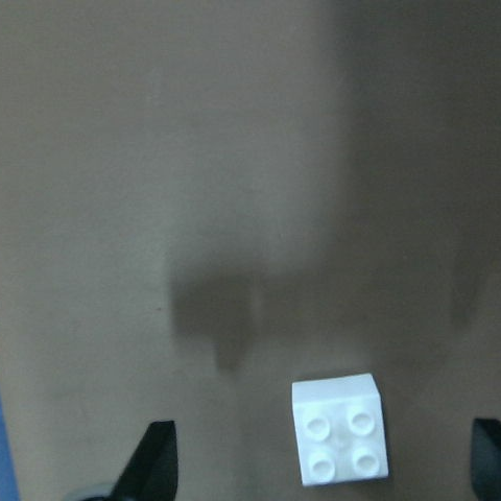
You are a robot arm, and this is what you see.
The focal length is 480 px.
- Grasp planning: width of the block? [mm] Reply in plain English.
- I'd say 31 mm.
